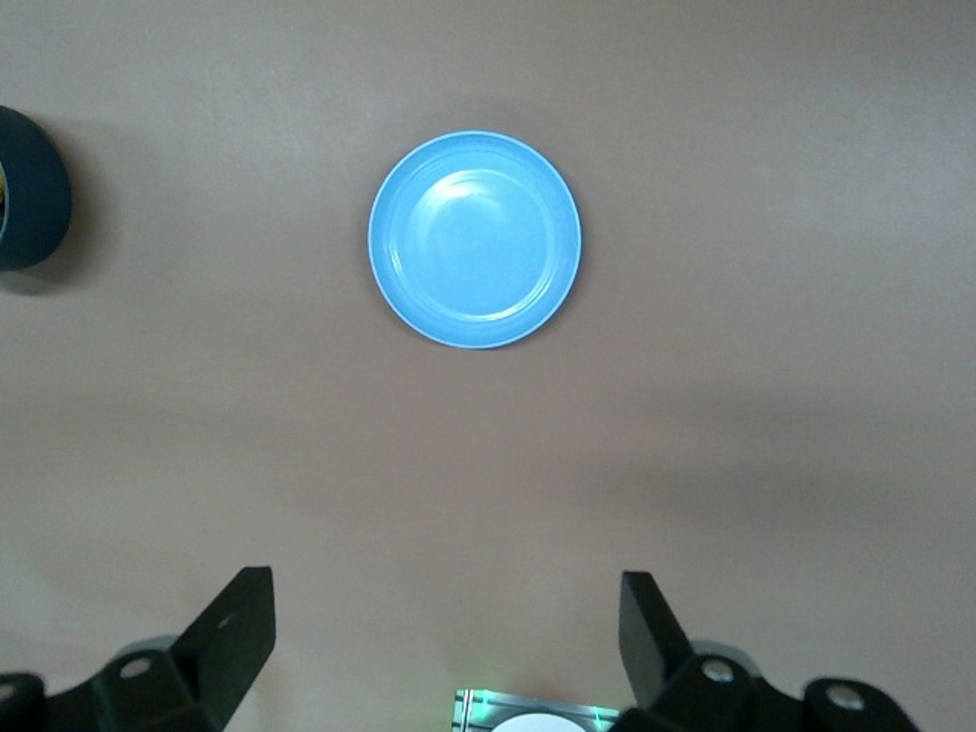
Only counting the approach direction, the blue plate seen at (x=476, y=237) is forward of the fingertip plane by 413 mm.
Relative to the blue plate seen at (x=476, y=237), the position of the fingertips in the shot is lower.
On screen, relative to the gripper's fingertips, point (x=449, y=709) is lower.
